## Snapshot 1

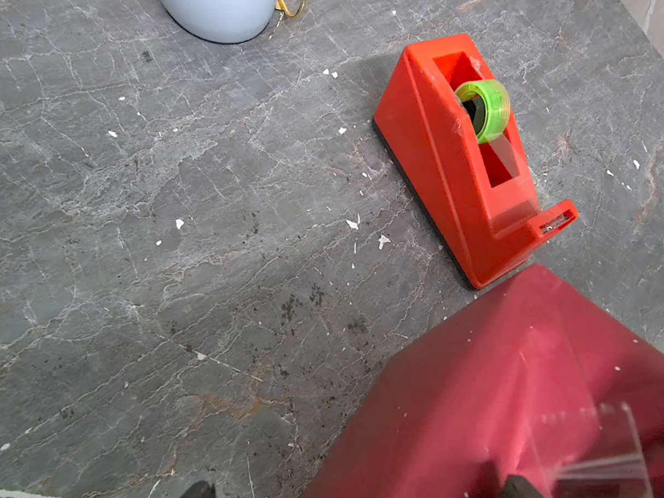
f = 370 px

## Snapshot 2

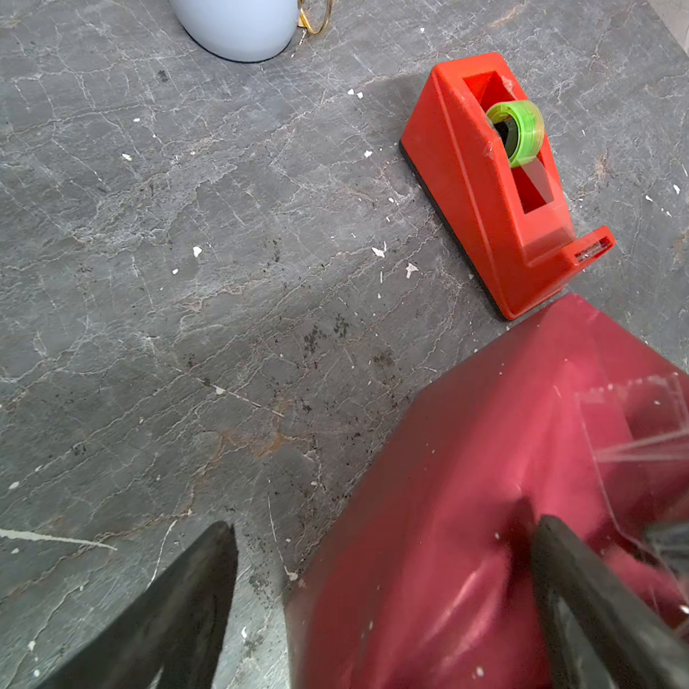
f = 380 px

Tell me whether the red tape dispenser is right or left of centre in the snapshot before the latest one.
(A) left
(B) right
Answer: B
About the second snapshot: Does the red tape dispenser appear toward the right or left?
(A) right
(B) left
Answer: A
